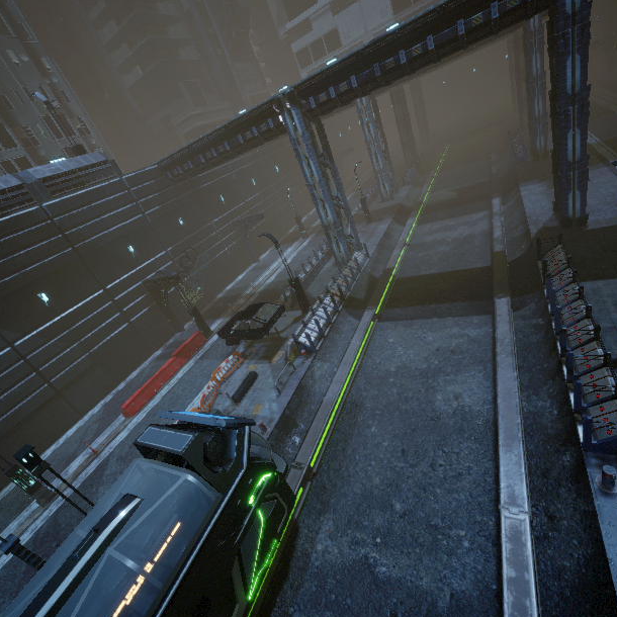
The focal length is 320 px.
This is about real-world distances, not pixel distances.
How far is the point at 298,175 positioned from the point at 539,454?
42.7 meters

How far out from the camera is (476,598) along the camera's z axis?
25.7 feet

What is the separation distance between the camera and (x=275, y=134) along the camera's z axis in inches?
854

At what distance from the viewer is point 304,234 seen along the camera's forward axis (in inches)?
1404

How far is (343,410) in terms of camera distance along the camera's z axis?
47.1 ft

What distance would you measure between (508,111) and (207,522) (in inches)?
2765

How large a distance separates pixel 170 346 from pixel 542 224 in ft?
86.2

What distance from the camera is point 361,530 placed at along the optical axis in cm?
1002

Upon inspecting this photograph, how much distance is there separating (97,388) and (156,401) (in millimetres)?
5769

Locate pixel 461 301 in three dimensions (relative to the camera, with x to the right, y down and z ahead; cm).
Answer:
(832, -36, 1769)

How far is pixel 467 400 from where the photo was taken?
12.5 metres

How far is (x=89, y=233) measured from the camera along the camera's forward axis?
21552 mm

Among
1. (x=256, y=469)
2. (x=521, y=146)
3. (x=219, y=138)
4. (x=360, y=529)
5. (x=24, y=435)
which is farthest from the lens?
(x=521, y=146)

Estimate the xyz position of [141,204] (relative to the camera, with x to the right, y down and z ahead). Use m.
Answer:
(-12.95, -8.01, 24.82)

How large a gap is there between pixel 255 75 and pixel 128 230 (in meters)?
50.0

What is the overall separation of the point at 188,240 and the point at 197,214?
2960 mm

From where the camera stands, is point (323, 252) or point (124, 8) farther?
point (124, 8)

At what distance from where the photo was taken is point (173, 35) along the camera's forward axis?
47.4 meters

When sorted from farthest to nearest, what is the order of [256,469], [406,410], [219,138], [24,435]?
1. [219,138]
2. [24,435]
3. [406,410]
4. [256,469]

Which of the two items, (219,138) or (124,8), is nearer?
(219,138)

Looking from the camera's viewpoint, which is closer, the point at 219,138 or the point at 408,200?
the point at 219,138

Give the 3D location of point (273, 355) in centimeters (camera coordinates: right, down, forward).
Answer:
(-198, 264, 1818)

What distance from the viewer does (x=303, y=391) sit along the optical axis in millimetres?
15265
